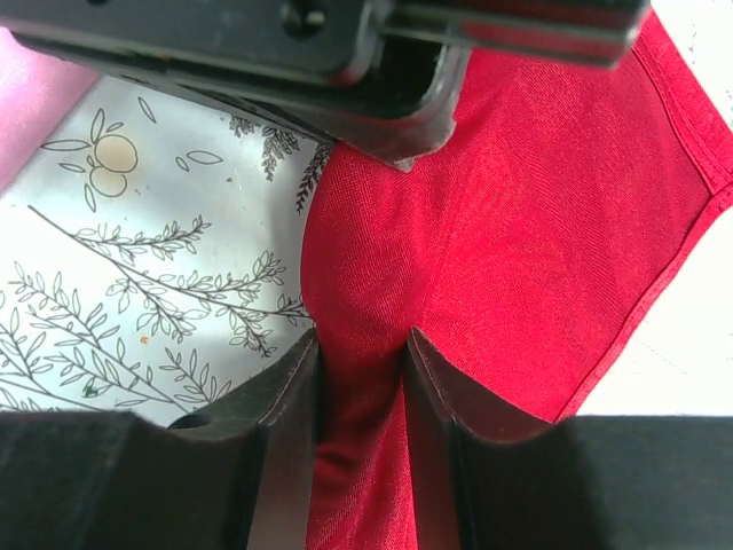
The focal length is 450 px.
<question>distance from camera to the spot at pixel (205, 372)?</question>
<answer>roughly 5.6 inches</answer>
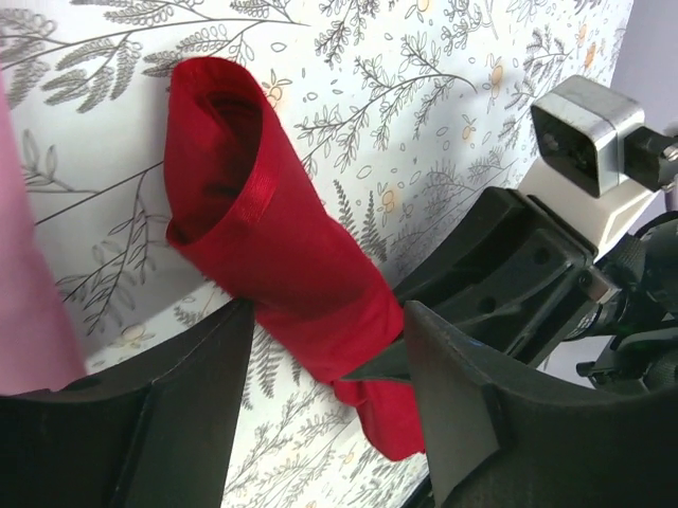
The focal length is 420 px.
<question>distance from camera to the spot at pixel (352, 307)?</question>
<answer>roughly 6.6 inches</answer>
